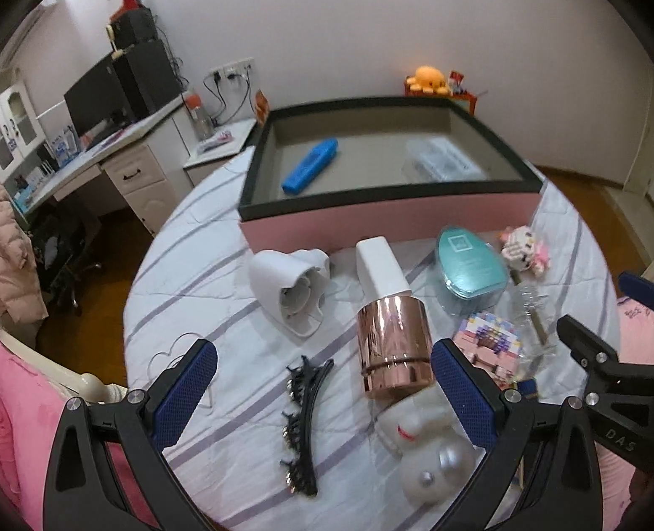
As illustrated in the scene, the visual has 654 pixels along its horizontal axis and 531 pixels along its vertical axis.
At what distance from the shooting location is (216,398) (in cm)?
15.6

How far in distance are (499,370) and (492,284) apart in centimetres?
6.1

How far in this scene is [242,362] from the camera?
173 millimetres

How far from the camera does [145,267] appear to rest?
0.25 m

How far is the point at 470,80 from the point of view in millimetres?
985

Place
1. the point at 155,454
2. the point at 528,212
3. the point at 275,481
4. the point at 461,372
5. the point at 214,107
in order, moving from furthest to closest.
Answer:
the point at 214,107, the point at 528,212, the point at 275,481, the point at 461,372, the point at 155,454

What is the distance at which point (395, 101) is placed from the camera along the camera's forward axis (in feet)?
1.06

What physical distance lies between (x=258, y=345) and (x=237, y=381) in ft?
0.10

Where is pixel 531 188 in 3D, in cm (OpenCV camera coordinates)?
(19.2, -7.2, 17.9)

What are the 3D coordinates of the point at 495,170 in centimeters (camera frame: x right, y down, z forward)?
(20.2, -11.4, 24.8)

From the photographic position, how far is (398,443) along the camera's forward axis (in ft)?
0.35

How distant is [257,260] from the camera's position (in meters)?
0.18

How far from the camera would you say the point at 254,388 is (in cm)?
16.1

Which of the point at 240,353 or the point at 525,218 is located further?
the point at 525,218

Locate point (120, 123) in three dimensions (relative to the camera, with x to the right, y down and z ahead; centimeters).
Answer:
(-108.3, -75.4, 88.1)

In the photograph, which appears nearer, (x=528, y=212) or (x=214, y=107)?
(x=528, y=212)

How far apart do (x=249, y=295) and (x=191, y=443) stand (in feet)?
0.43

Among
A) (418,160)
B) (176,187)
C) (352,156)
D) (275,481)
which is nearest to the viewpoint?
(275,481)

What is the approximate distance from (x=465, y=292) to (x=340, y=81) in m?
1.32

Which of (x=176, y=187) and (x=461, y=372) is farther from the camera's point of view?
(x=176, y=187)

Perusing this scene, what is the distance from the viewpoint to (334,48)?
0.93 metres

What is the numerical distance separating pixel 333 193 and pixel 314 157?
0.429 feet

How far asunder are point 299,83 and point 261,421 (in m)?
1.39
